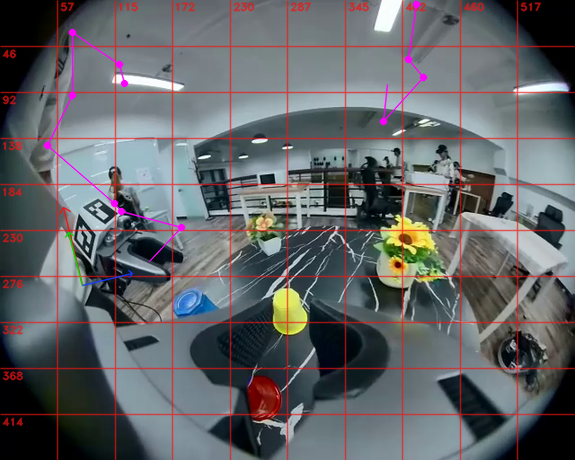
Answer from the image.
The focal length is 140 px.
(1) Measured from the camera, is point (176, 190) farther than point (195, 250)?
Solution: Yes
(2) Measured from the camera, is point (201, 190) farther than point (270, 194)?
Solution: Yes
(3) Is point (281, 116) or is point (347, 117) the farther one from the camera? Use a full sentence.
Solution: Of point (281, 116) and point (347, 117), the one with the larger depth is point (347, 117).
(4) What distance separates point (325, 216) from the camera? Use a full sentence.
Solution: From the look of it, point (325, 216) is 3.0 meters from the camera.
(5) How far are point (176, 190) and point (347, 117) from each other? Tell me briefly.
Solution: The distance of point (176, 190) from point (347, 117) is about 6.0 meters.
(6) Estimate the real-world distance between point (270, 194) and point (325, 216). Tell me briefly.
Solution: The distance of point (270, 194) from point (325, 216) is about 1.5 meters.
